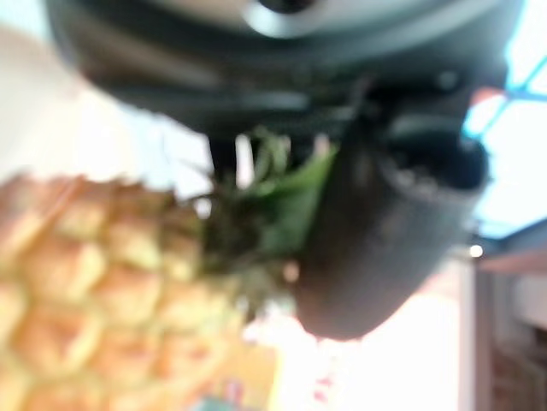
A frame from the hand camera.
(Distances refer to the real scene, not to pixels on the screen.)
(1) Quick check: how far is pixel 254,192 from pixel 299,321?
Solution: About 5.7 centimetres
(2) the depth at pixel 214,298?
Solution: About 9.9 centimetres
(3) How much distance separates the camera from pixel 254,192?
Solution: About 11.4 centimetres
(4) What distance separates pixel 299,321 from the camera?
Solution: About 10.2 centimetres
(5) If you stretched a string from pixel 342,259 straight to pixel 214,298, how long would it be?
Solution: About 5.4 centimetres
